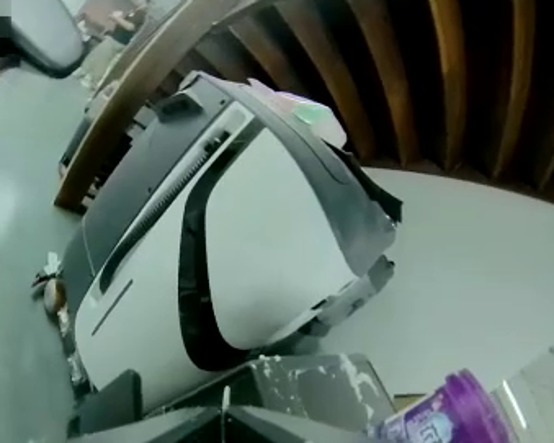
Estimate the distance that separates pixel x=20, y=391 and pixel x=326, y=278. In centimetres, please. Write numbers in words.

Ninety-seven centimetres

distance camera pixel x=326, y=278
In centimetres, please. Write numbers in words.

Forty-five centimetres

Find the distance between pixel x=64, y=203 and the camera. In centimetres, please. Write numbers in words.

One hundred fifteen centimetres

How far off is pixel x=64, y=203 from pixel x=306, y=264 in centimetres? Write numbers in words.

One hundred forty-nine centimetres

